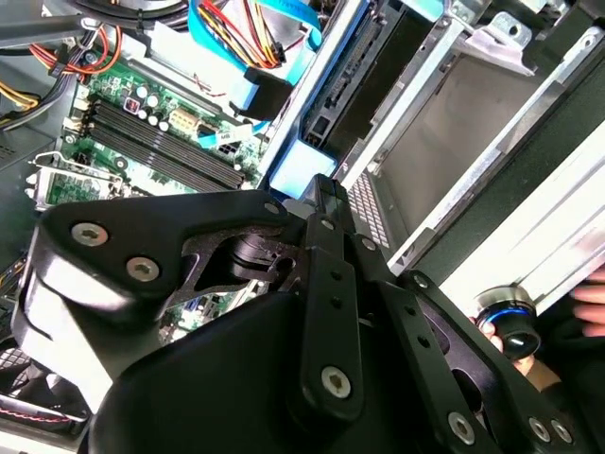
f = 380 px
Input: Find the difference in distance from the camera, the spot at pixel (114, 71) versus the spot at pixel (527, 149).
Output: approximately 13.8 centimetres
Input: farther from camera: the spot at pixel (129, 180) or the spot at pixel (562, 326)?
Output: the spot at pixel (562, 326)
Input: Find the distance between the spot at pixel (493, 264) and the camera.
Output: approximately 39.4 centimetres
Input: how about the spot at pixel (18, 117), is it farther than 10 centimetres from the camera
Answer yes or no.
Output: yes
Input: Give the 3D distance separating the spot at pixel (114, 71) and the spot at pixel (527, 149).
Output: approximately 28.8 centimetres
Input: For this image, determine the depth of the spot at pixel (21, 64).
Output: approximately 29.5 centimetres
